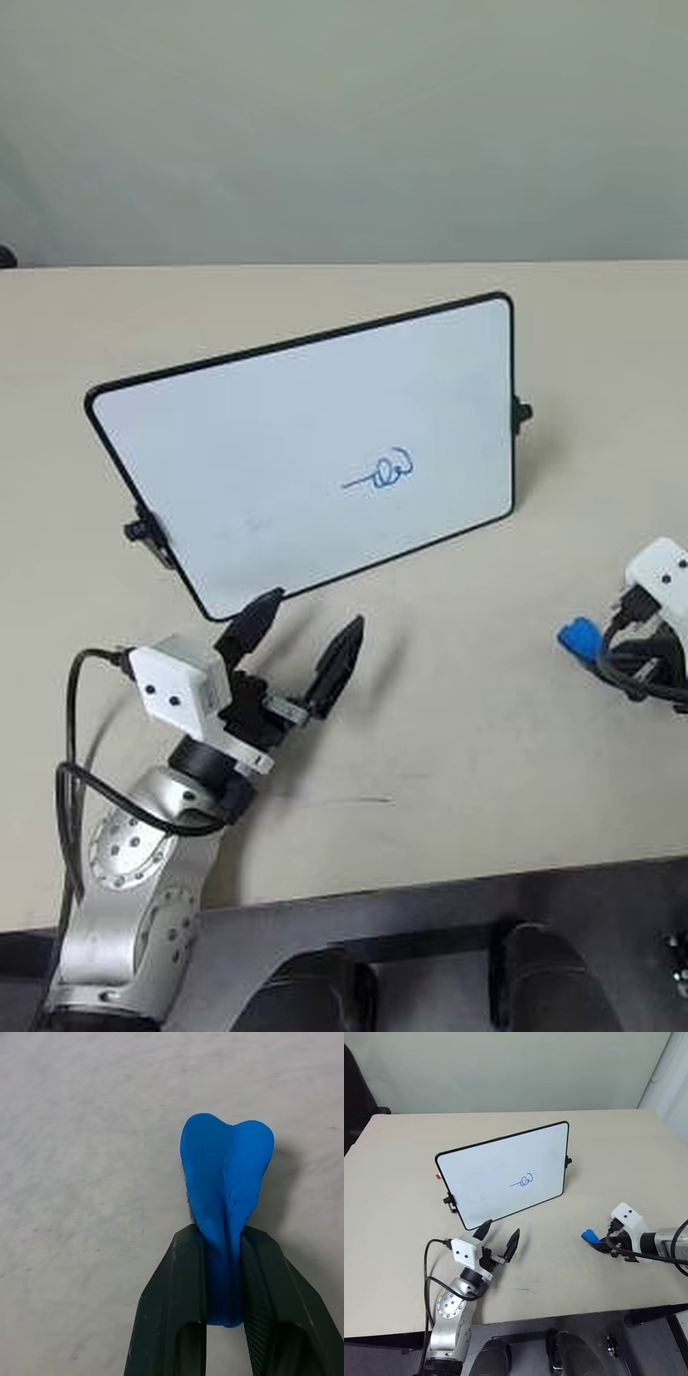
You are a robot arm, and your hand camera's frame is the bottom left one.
From the viewpoint of this photo, the blue eraser at column 225, row 1175 is 4 in away.
From where the picture was taken, the spot at pixel column 96, row 1109 is about 6 in away.
In this image, the depth of the spot at pixel column 142, row 1204 is roughly 5 in.
Ranking the spot at pixel column 80, row 1076 and the spot at pixel column 329, row 1078 by depth, the farther comes out as the spot at pixel column 80, row 1076.
From the lens, the spot at pixel column 23, row 1276 is about 5 in away.
